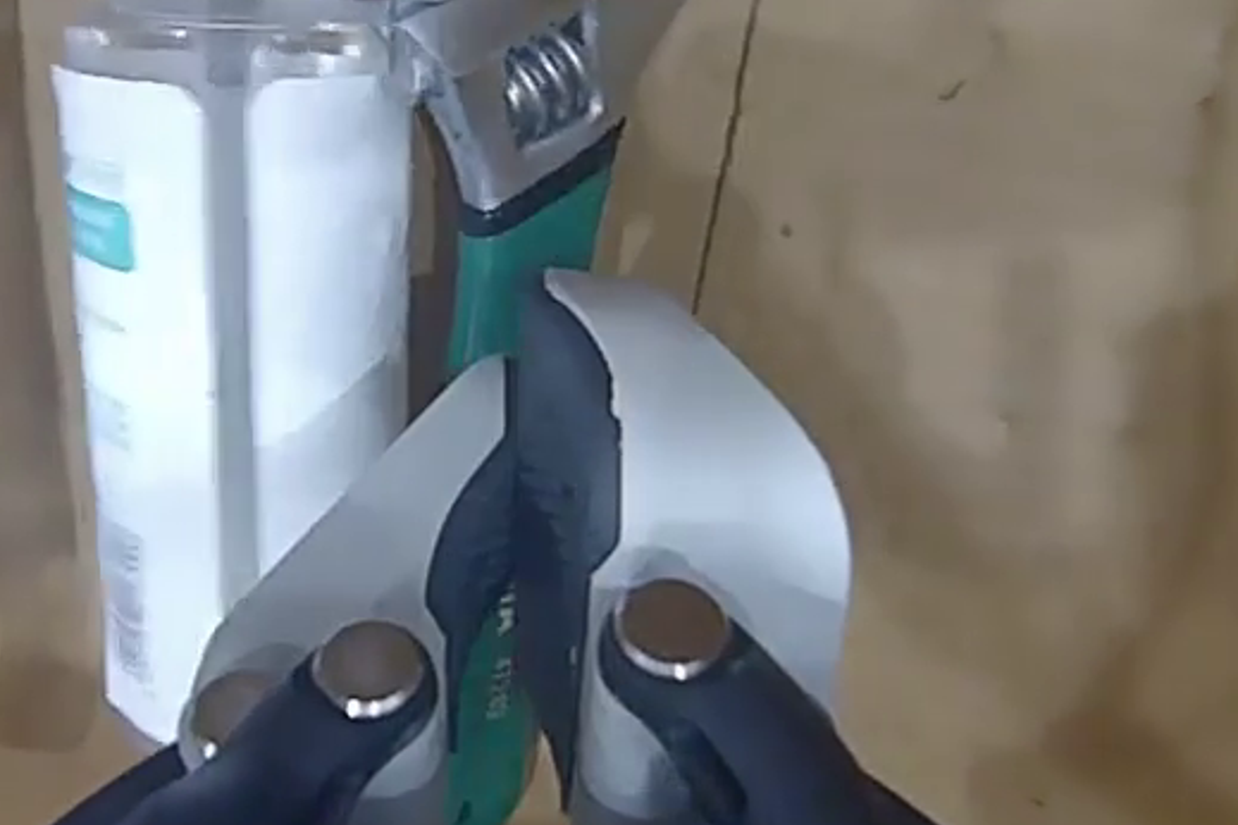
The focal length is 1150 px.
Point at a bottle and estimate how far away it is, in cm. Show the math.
Pixel: (232, 132)
Edges: (61, 128), (406, 102)
Apparent span = √((406 - 61)² + (128 - 102)²) = 346 px
Physical span ≈ 3.5 cm
Depth = focal length · physical span / apparent span = 1150 · 3.5 / 346 = 11.6 cm
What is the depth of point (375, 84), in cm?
11.2
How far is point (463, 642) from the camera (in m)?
0.10
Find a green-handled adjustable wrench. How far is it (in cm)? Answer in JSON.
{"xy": [518, 27], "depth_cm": 11.1}
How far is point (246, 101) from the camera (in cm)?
11.0
